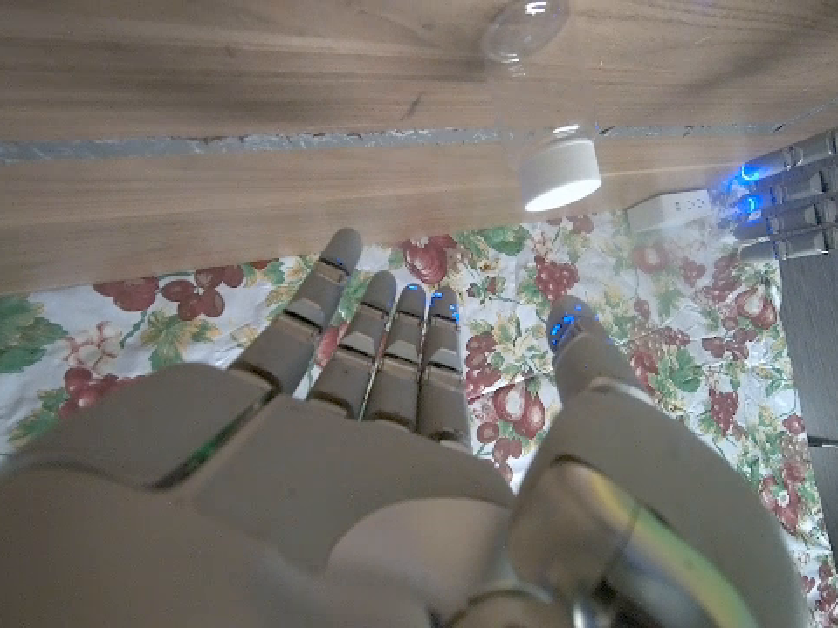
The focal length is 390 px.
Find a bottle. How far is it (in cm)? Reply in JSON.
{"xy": [554, 171], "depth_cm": 17.2}
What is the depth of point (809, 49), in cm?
28.4
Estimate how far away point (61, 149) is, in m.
0.188
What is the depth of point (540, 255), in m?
0.623
